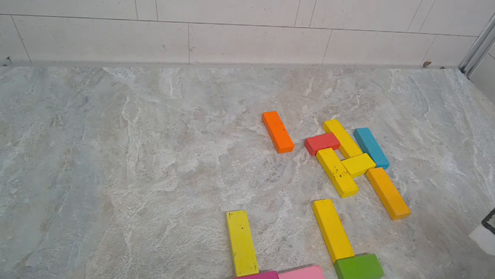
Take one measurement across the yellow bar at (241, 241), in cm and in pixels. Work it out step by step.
Real size ≈ 8.1 cm
Opposite edges: (237, 210), (247, 275)
Size in pixels = √((247 − 237)² + (275 − 210)²) = 66 px
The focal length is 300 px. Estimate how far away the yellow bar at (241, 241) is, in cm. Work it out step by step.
Depth = focal length × real size ÷ size in pixels = 300 × 8.1 ÷ 66 = 36.8 cm
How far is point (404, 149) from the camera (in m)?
0.567
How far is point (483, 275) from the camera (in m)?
0.432
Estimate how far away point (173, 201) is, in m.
0.420
